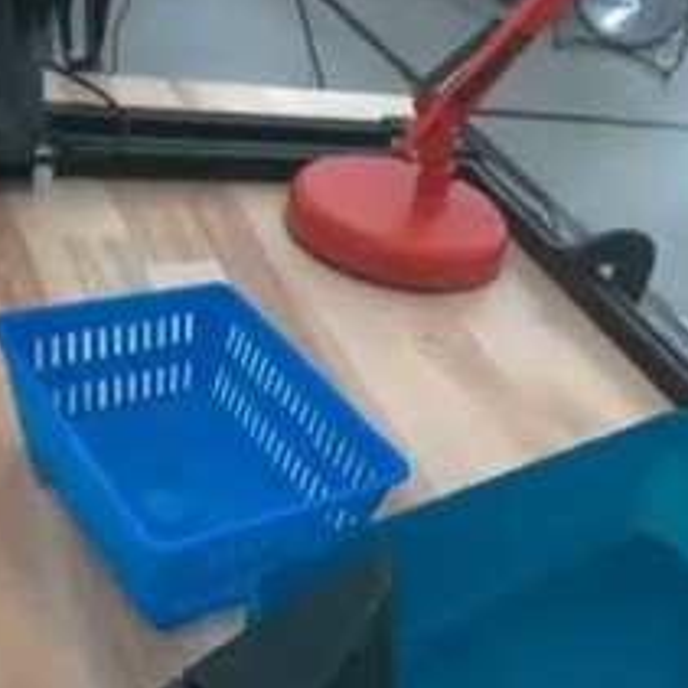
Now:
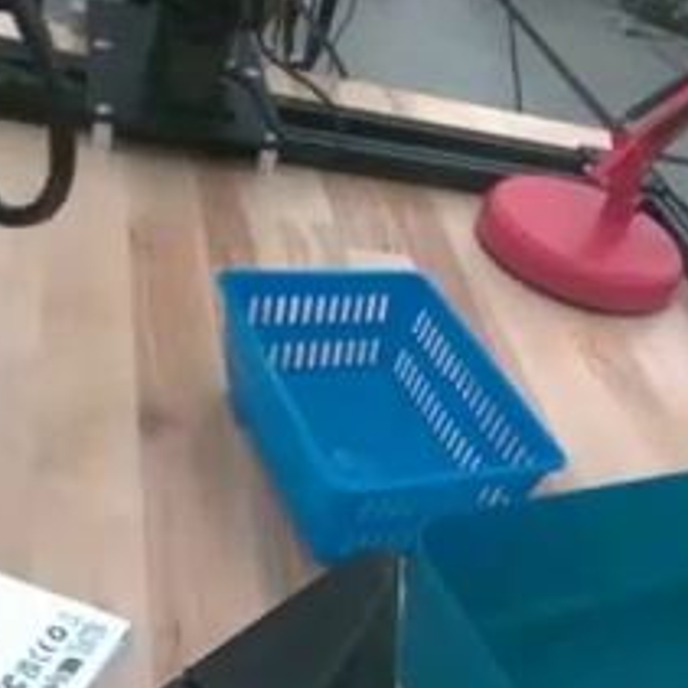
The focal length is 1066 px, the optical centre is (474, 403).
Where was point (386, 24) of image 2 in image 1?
[171, 7]
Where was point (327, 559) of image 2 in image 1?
[166, 623]
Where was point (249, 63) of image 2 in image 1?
[9, 69]
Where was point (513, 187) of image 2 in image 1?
[319, 171]
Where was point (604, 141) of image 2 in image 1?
[409, 109]
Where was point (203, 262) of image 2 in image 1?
out of view
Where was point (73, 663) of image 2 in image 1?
out of view
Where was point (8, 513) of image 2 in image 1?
out of view
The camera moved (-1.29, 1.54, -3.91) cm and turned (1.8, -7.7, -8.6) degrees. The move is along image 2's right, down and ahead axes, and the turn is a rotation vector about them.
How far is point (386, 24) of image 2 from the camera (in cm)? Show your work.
Same point in image 1: (171, 7)
Lens distortion: small
Without the rotation = (171, 7) rotated by (-1.8, 7.7, 8.6) degrees = (380, 25)
Shift in x = 380 - 386 = -6 px, too small to triangulate
Depth ~ 342.7 cm
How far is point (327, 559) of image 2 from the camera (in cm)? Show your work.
Same point in image 1: (166, 623)
Lens distortion: small
Without the rotation = (166, 623) rotated by (-1.8, 7.7, 8.6) degrees = (284, 614)
Shift in y = 614 - 559 = 55 px
Pixels from centre = 614 - 403 = 211 px
Depth = (focal length * move down - pixels from centre * move ahead) / shift = (1066 * 1.54 - 211 * (-3.91)) / 55 = (1641.64 - (-825.01)) / 55 = 2466.65 / 55 = 44.8 cm
